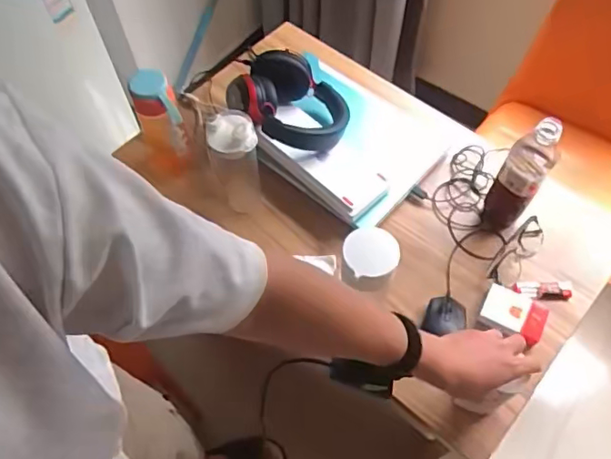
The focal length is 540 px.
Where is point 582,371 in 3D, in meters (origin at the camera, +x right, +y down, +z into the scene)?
(1.041, 0.532, 2.014)

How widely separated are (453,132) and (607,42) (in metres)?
0.546

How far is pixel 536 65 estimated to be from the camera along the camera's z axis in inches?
54.18

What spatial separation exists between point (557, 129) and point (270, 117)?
0.429 meters

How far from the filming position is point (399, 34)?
1961 millimetres

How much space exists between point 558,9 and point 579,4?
0.152 ft

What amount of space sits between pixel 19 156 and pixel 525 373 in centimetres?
56.9

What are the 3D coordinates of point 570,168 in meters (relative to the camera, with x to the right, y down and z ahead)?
(0.676, -0.154, 1.366)

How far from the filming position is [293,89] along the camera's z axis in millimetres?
960

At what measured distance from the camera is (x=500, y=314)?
0.801m

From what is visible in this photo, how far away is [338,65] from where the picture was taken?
1105 millimetres

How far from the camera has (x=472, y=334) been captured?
0.629 meters

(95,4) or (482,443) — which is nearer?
(482,443)

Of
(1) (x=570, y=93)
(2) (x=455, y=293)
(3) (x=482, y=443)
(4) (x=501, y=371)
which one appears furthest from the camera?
(1) (x=570, y=93)

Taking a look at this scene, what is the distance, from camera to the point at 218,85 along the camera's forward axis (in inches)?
41.63

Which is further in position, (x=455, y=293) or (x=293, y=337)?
(x=455, y=293)

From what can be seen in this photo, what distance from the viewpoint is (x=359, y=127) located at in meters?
0.962

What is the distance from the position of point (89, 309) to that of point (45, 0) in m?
1.200

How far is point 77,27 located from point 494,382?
1268 mm

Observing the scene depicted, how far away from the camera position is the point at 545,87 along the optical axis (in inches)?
54.89

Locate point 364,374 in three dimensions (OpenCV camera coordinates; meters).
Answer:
(0.059, 0.147, 0.543)

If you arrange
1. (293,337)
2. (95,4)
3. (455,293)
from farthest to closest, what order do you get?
(95,4) > (455,293) > (293,337)

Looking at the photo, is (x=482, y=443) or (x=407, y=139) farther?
(x=407, y=139)
